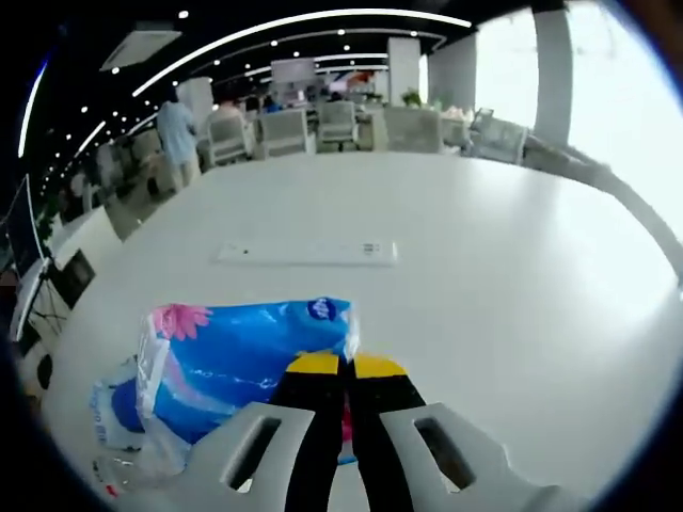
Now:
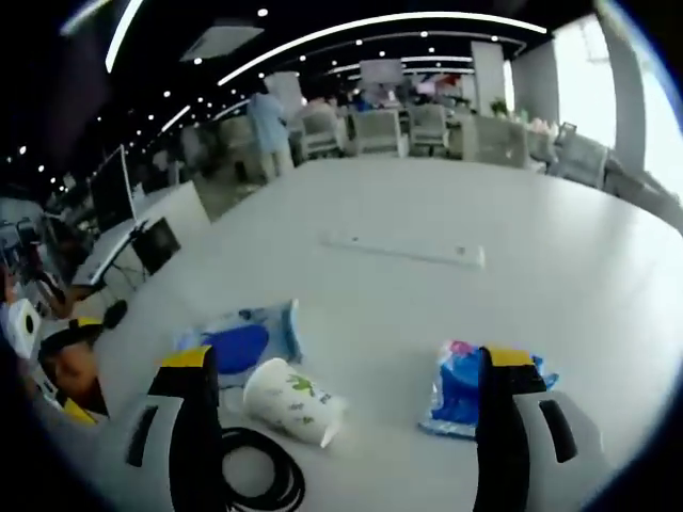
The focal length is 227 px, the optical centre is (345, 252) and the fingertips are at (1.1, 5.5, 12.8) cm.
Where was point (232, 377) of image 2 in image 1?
[143, 435]
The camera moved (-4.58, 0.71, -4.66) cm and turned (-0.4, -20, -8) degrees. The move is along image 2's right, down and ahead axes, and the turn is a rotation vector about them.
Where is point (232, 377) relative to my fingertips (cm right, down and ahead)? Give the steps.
Match in image 1: (143, 435)
Lens distortion: too large to triangulate
Depth by eye ≈ 22.8 cm
Right of the camera ≈ -14.3 cm
Down from the camera ≈ 15.7 cm
From the fingertips = (right, down, depth) − fingertips = (-14.3, 15.7, 22.8) − (1.1, 5.5, 12.8) = (-15.4, 10.2, 10.0) cm
Would closing now pinch that exact spot? no
